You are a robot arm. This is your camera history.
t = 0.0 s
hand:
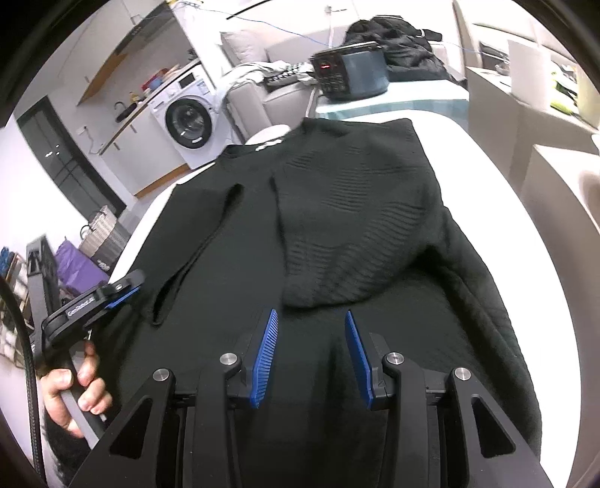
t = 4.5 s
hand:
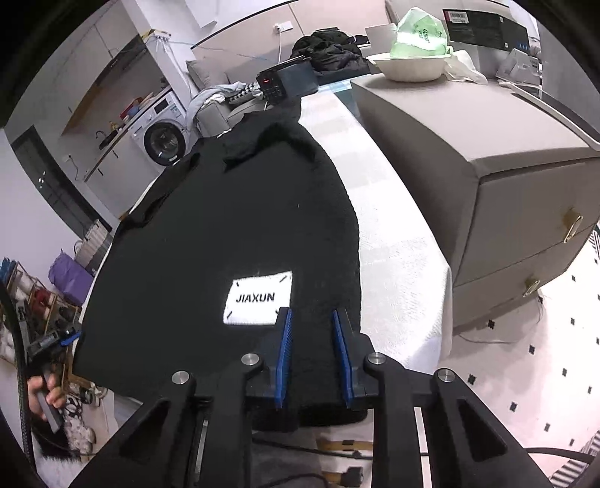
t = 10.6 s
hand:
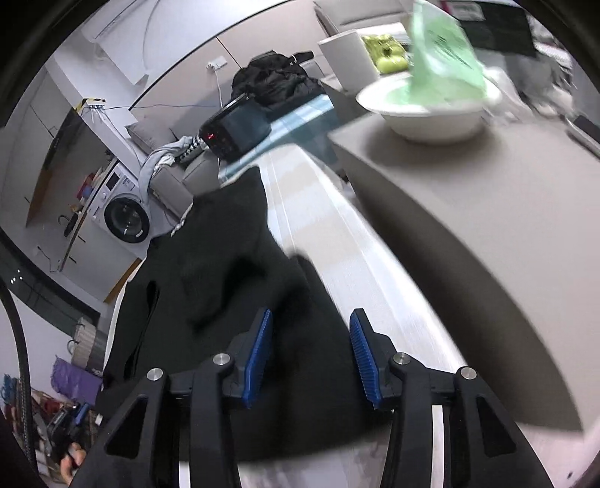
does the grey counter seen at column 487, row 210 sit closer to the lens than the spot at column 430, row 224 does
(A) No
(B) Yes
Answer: B
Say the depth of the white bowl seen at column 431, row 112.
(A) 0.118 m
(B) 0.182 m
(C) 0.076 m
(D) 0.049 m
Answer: A
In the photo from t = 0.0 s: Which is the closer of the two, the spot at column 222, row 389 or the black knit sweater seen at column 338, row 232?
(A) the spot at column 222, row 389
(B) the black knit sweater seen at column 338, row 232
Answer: A
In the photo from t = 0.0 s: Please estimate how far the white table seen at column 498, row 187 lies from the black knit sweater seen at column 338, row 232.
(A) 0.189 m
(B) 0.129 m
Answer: A
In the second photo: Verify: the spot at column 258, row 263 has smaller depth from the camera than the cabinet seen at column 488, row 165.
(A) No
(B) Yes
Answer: A
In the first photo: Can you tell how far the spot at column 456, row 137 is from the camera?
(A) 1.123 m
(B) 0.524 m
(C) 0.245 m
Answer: C
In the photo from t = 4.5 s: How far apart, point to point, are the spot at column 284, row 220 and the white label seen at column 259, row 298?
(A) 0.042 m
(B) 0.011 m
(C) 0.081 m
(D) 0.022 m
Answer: C
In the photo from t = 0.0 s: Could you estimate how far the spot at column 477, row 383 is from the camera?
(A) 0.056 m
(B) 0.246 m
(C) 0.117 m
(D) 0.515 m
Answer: A
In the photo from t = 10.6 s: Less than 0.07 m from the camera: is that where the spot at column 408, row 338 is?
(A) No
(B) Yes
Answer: A
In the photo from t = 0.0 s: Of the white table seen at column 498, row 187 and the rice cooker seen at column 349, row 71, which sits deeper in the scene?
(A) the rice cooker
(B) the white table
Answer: A
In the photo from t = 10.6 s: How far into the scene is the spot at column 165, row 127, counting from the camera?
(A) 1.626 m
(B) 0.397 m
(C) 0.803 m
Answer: A
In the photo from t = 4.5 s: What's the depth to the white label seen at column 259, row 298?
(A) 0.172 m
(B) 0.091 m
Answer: A
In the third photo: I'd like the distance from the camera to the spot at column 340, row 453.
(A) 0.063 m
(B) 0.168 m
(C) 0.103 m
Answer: C
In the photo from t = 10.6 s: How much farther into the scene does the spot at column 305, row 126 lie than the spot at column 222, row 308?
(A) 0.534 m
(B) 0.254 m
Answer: A
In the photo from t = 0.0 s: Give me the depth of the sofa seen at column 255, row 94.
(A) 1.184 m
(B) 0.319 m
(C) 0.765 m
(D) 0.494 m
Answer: A
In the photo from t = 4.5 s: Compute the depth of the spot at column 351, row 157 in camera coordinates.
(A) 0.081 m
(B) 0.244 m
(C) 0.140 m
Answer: B
